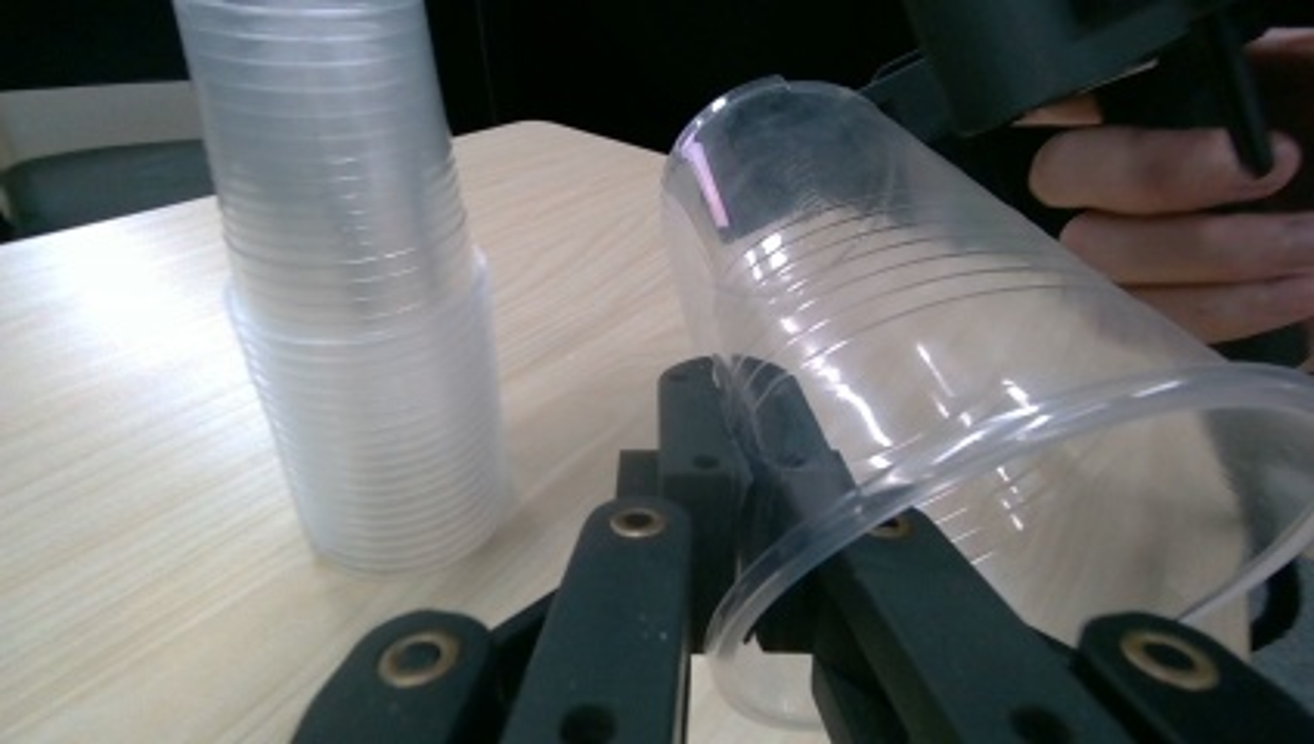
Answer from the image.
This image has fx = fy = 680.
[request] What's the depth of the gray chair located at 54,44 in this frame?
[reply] Approx. 101.4 cm.
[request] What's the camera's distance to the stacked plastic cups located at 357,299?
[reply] Approx. 16.8 cm.
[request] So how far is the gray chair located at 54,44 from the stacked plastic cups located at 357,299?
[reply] Approx. 128.3 cm.
